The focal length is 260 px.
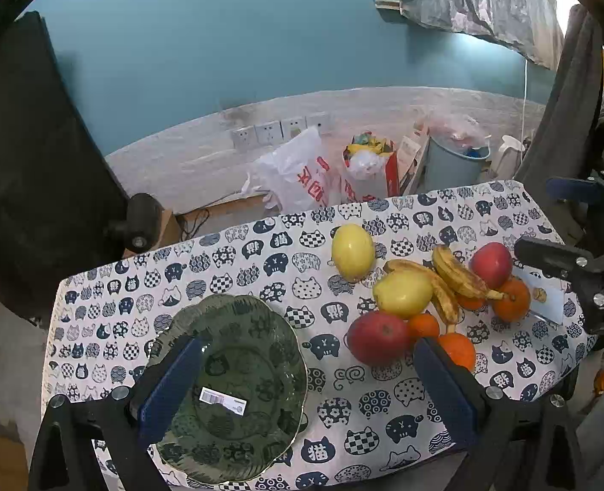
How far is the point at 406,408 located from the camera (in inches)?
9.94

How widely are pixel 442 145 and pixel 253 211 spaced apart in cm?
74.3

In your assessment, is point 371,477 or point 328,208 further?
point 328,208

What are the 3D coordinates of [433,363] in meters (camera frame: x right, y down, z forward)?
(0.053, 0.047, 0.088)

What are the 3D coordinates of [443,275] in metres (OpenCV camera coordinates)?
(0.202, 0.041, 0.334)

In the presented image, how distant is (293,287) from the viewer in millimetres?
364

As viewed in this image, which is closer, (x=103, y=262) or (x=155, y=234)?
(x=103, y=262)

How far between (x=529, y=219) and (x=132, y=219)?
3.784ft

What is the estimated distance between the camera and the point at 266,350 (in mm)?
319

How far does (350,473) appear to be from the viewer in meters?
0.203

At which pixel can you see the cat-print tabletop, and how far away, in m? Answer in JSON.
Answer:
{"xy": [239, 264], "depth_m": 0.416}

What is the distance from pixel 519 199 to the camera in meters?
0.422

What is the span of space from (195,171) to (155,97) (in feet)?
1.068

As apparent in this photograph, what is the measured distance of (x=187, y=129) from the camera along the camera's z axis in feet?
2.487

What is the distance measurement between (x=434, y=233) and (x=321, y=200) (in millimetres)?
475

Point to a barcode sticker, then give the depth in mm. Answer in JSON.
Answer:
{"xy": [223, 399], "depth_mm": 287}

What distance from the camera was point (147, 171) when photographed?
2.735 ft

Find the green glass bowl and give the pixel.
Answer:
[256,349]

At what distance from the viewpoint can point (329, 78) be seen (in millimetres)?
707

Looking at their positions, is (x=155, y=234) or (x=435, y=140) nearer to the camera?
(x=435, y=140)
